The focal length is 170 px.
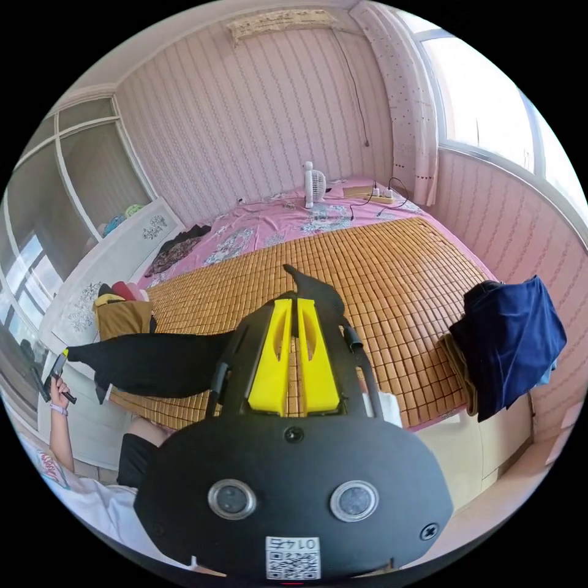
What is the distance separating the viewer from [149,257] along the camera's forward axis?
4.420 ft

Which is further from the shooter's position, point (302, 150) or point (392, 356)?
point (302, 150)

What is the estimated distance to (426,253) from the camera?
0.598 meters

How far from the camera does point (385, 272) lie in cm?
59.0

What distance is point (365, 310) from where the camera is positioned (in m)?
0.508

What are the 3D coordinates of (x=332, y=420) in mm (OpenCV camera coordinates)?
(12, 39, 48)

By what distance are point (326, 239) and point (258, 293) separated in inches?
17.22

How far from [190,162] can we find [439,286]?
2364 mm

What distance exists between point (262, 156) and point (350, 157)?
0.930 m

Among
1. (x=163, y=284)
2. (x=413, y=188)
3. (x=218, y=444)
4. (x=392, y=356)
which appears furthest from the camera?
(x=413, y=188)

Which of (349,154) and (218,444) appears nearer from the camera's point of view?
(218,444)

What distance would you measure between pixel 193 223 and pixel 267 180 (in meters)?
1.092

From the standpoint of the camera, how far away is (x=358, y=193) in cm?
115.8

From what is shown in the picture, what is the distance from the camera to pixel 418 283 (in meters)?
0.518

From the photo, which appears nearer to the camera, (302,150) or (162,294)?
(162,294)

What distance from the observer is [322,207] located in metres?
1.104

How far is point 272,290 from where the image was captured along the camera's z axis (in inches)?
26.86

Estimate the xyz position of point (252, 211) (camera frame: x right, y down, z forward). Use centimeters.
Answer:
(-40.5, -81.3, 143.8)

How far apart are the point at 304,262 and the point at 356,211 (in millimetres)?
568

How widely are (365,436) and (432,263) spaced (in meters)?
0.760

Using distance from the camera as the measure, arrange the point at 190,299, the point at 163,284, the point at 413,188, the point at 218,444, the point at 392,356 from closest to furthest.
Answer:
the point at 218,444
the point at 392,356
the point at 190,299
the point at 163,284
the point at 413,188

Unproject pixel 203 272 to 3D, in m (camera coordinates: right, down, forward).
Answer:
(-0.565, -0.169, 0.952)

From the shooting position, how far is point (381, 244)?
69.9cm
